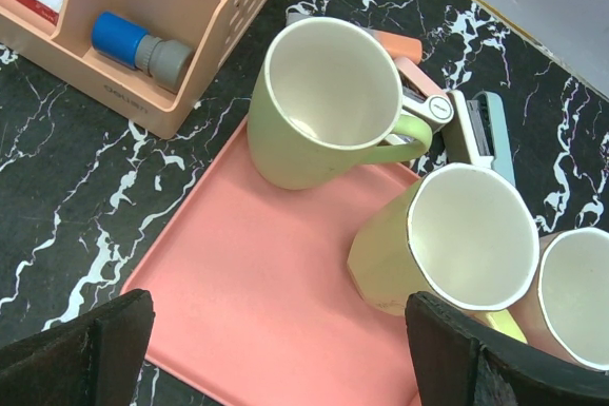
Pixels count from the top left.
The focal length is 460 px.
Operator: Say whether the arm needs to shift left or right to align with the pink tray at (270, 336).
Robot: That's left.
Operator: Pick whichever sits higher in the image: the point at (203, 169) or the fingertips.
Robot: The point at (203, 169) is higher in the image.
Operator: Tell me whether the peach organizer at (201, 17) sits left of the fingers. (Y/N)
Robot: Y
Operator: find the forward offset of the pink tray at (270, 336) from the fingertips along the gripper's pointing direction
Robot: 7.2 centimeters in the pointing direction.
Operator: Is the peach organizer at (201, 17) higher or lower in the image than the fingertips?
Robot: In the image, the peach organizer at (201, 17) appears higher than the fingertips.
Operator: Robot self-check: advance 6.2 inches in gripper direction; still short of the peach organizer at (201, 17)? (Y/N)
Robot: Y
